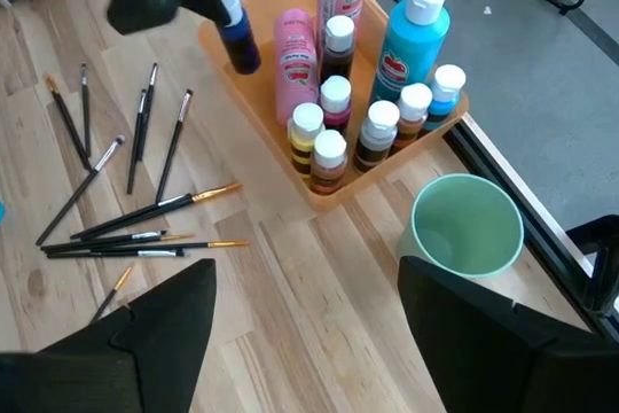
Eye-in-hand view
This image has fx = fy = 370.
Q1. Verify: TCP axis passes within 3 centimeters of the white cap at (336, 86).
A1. nope

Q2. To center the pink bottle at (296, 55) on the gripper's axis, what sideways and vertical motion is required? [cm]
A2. right by 0.7 centimeters, up by 6.7 centimeters

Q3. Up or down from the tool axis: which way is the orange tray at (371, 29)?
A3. up

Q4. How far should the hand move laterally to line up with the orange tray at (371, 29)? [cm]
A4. right by 9.7 centimeters

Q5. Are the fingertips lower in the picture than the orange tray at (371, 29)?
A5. yep

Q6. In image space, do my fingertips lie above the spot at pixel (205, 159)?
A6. nope

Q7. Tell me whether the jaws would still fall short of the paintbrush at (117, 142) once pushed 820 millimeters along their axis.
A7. nope

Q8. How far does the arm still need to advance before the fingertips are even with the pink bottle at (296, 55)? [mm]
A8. approx. 348 millimeters

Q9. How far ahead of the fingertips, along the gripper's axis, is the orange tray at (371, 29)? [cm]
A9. approx. 38.1 centimeters

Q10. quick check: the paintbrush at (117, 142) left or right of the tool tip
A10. left

